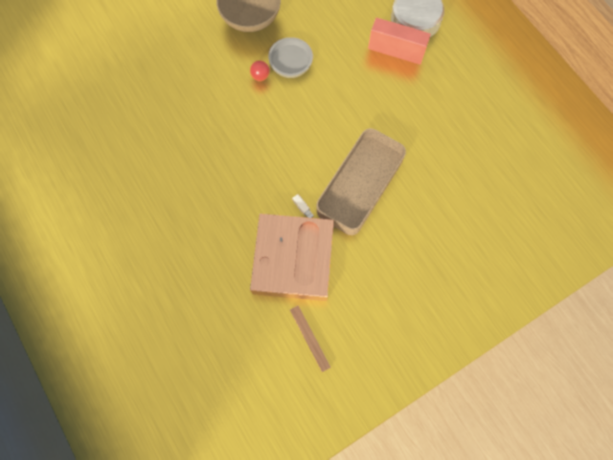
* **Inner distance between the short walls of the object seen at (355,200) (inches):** 6.2 in
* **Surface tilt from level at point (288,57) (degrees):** 0°
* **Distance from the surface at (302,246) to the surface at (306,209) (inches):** 2.4 in
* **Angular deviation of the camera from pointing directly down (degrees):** 17°
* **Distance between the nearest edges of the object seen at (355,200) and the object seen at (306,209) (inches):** 0.3 in
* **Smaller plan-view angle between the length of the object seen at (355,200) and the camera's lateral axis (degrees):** 58°
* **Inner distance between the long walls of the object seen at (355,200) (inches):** 2.8 in
